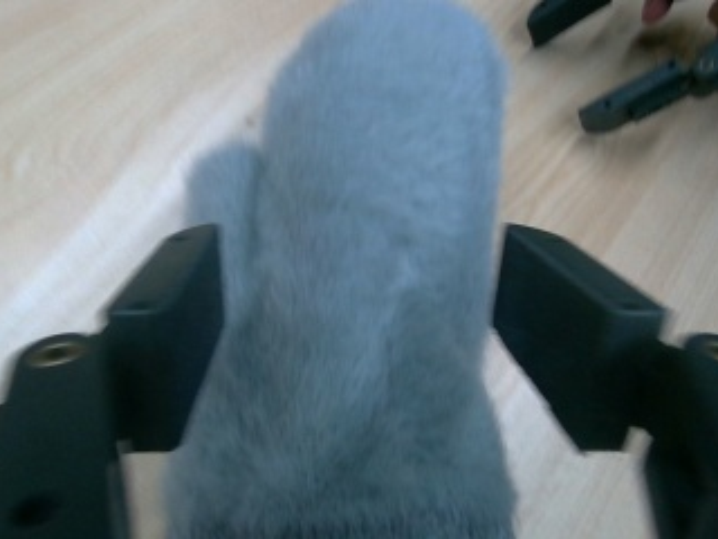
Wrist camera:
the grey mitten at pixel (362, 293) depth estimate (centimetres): 11.6
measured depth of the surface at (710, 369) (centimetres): 6.6
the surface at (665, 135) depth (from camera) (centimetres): 26.2
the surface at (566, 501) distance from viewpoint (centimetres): 17.4
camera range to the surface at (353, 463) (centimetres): 9.8
